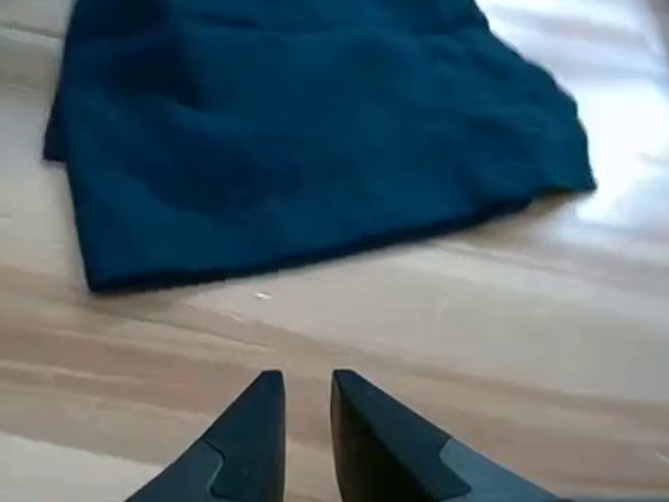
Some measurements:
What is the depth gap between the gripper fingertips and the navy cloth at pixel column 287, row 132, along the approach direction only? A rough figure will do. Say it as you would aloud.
fourteen centimetres
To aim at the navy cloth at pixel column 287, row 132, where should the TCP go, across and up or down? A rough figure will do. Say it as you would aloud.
left zero centimetres, up four centimetres
